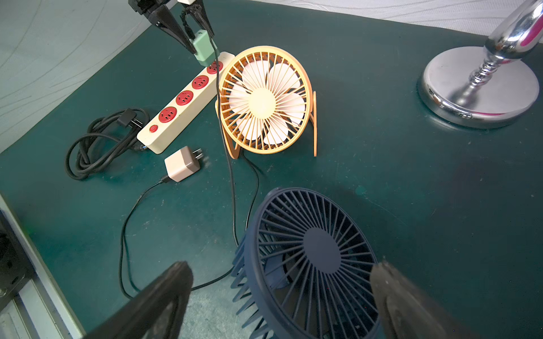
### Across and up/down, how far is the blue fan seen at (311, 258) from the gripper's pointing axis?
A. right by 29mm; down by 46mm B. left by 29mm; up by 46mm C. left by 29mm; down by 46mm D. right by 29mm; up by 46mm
A

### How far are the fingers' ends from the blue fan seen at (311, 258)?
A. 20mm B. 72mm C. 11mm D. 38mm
B

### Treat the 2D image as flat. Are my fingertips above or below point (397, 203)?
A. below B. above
A

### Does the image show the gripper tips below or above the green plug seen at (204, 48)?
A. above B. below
B

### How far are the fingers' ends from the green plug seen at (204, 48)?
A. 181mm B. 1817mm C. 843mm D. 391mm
D

